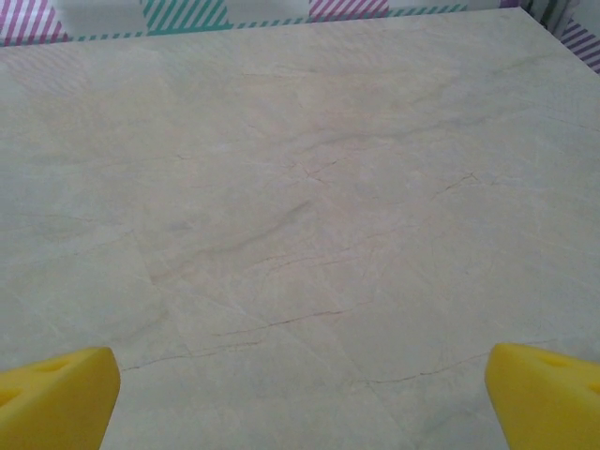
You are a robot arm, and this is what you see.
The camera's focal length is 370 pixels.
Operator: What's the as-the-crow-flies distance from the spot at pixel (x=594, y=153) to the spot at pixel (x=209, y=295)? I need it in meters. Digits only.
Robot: 0.250
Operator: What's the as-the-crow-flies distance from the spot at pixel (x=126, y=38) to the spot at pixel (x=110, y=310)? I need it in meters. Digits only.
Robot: 0.306
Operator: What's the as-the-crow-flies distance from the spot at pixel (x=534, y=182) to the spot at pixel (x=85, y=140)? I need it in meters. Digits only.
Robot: 0.298
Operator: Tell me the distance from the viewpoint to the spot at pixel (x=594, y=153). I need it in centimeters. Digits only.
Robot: 23.1
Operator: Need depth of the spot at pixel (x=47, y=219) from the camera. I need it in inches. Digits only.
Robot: 8.4
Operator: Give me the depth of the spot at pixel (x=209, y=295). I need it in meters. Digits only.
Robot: 0.179
